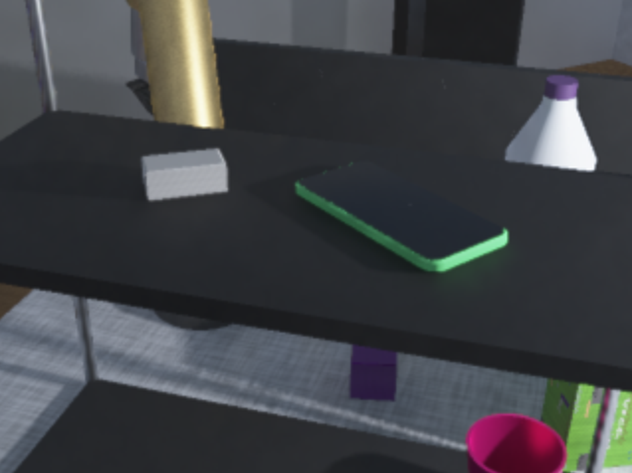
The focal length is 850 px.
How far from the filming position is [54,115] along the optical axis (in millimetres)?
735

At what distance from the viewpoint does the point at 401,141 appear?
1.247 metres

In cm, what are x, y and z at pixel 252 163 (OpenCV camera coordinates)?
(-4.8, -5.6, 64.9)

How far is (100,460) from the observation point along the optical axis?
784 mm

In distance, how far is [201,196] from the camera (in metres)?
0.597

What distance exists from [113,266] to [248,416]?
0.370 m

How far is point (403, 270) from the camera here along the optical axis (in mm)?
511

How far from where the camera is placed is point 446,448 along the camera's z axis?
31.64 inches

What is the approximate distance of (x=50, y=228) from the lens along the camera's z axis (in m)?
0.554

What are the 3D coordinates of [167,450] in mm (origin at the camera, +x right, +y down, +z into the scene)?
(-140, 202, 797)

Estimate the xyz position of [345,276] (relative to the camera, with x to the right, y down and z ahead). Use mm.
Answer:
(18, 24, 504)

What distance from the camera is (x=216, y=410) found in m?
0.848

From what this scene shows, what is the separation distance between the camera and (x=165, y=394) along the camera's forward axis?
0.868 m
